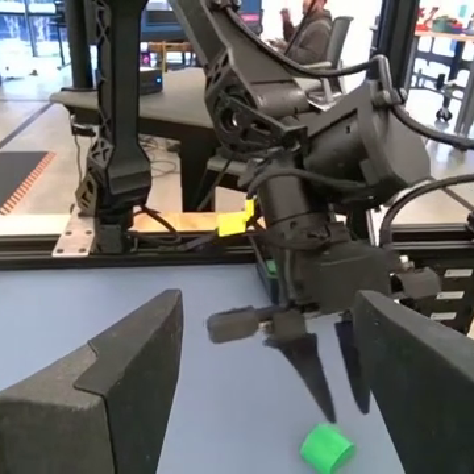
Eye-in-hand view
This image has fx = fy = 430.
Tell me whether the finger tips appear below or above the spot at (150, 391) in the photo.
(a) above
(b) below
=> a
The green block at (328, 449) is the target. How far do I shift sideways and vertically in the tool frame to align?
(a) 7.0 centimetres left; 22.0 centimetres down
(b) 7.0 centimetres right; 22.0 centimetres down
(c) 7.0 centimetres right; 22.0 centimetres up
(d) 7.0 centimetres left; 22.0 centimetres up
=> b
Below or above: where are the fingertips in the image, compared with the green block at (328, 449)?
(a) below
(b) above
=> b
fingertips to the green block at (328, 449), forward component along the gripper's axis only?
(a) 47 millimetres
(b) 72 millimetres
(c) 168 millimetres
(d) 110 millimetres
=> c
